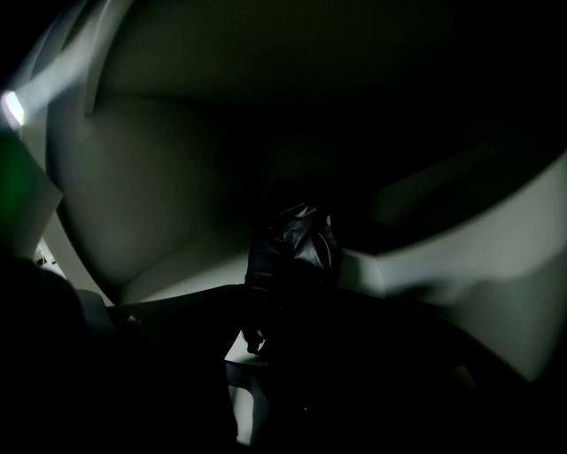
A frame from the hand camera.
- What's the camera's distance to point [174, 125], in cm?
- about 12.3 cm
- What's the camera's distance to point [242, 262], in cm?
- about 15.9 cm
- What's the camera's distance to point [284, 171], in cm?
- about 32.7 cm
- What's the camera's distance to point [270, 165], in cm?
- about 33.3 cm
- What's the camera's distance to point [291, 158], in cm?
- about 31.2 cm
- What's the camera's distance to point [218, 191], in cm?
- about 23.2 cm
